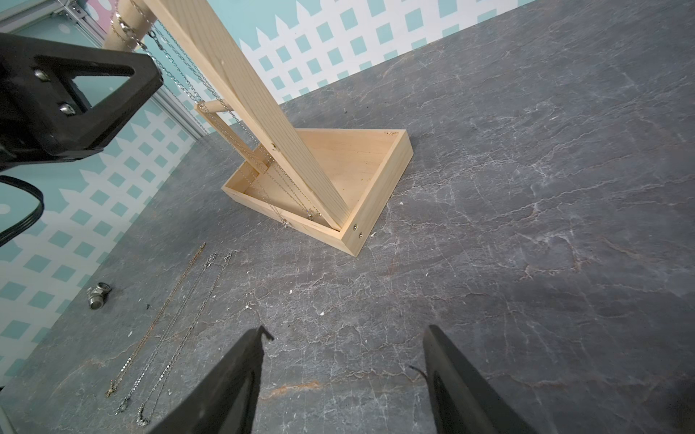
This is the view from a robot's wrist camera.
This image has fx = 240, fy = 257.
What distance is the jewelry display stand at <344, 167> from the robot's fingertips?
29.3 cm, roughly.
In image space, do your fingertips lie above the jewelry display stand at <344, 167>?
No.
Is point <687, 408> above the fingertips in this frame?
No.
